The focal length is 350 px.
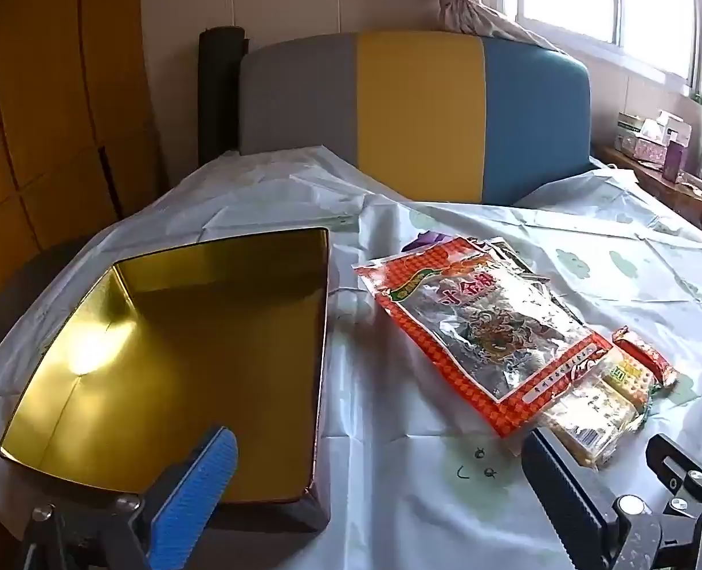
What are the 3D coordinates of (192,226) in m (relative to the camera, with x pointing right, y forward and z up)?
(-0.253, 0.519, 0.098)

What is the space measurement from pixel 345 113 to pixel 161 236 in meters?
0.664

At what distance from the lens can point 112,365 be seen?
0.289 meters

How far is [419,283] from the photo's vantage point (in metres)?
0.302

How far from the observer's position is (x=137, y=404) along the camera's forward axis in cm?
24.8

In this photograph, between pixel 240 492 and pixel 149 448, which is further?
pixel 149 448

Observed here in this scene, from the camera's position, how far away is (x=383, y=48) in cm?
86.2

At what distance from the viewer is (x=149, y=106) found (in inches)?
45.23

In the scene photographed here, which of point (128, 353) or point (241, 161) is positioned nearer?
point (128, 353)

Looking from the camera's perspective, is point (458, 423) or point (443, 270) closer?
point (458, 423)

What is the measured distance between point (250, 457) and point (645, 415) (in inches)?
11.85

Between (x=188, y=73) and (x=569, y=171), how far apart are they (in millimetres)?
1429

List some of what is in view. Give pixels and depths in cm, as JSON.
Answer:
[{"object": "tabletop", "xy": [410, 545], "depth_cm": 15.1}, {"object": "gold-lined box", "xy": [181, 338], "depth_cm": 31.1}, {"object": "cracker packs", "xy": [602, 410], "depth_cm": 18.5}]

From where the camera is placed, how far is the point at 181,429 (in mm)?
227

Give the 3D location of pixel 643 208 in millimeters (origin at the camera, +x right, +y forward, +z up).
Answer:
(715, 637, 219)

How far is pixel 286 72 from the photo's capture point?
3.026 feet

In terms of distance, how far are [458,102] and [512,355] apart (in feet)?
2.957

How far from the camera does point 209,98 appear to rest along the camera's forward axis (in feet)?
3.319
